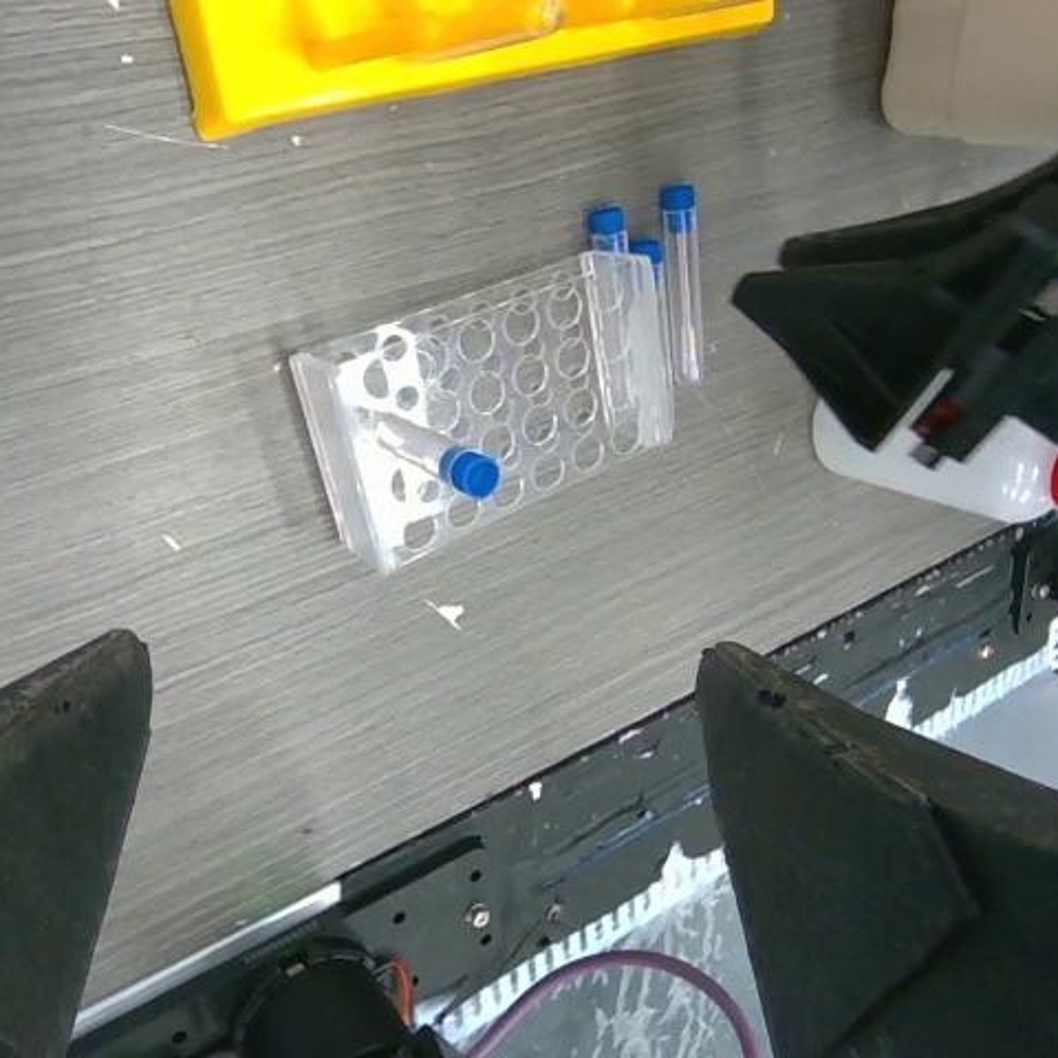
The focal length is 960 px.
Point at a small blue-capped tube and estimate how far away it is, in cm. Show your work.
Location: (679, 197)
Opposite edges: (676, 185), (688, 381)
Size in the image = sqrt((688 - 676)**2 + (381 - 185)**2) = 196 px
Real size ~ 8.4 cm
Distance = focal length * real size / size in the image = 960 * 8.4 / 196 = 41.1 cm
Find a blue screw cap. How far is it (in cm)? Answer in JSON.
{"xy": [472, 472], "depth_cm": 27.2}
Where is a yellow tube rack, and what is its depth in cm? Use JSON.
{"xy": [289, 60], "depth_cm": 28.3}
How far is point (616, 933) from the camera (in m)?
0.508
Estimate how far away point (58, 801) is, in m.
0.112
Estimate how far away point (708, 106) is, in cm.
38.3
